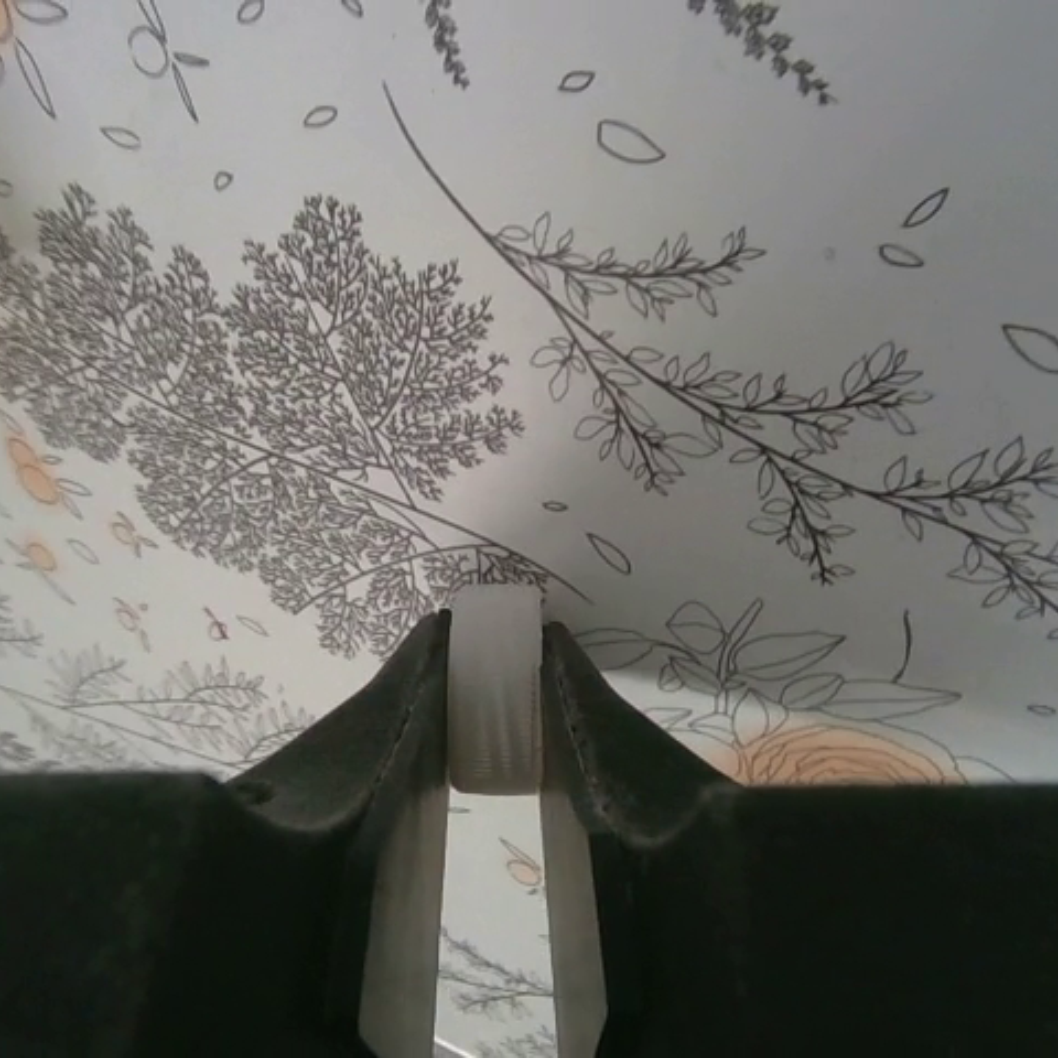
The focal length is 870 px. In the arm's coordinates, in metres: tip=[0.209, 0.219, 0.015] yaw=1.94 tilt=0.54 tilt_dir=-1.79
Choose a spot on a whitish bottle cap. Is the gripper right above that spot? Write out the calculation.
Whitish bottle cap: pixel (497, 691)
Where the gripper would land: (505, 622)
Error right in the image ≈ 0.008 m
Error up in the image ≈ 0.003 m
Image right, in the arm's axes = (cos(yaw), sin(yaw)) = (cos(1.94), sin(1.94)) = (-0.361, 0.933)
Image up, in the arm's axes = (-sin(yaw), cos(yaw)) = (-0.933, -0.361)
Move = error right · image right + error up · image up = 0.008 · (-0.361, 0.933) + 0.003 · (-0.933, -0.361) = (-0.006, 0.006) m
Target = tip + move = (0.209, 0.219) + (-0.006, 0.006) = (0.203, 0.225) m
Length of the move = √((-0.006)² + 0.006²) = 0.008 m
Lined up (within 0.02 m)? 0.008 < 0.02, so yes
